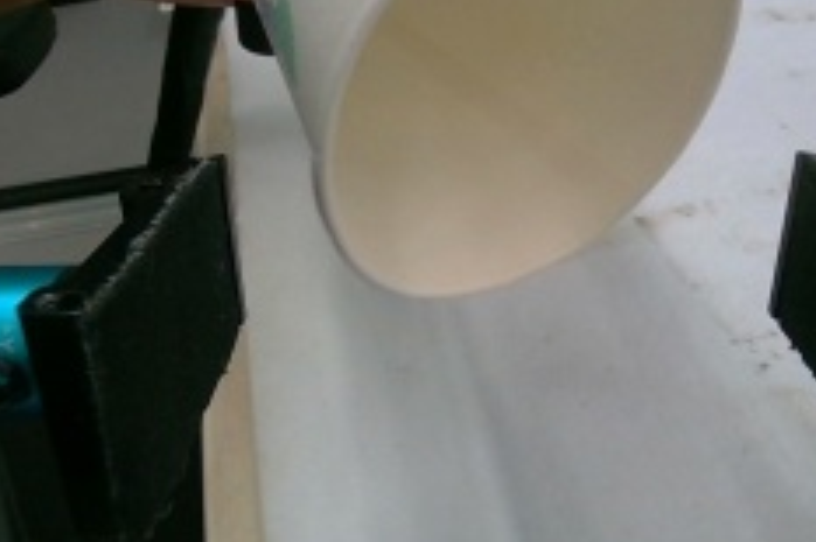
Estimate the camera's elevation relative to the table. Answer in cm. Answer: 17.3 cm
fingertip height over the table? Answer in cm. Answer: 9.5 cm
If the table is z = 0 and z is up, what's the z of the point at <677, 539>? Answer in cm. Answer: 0.0 cm
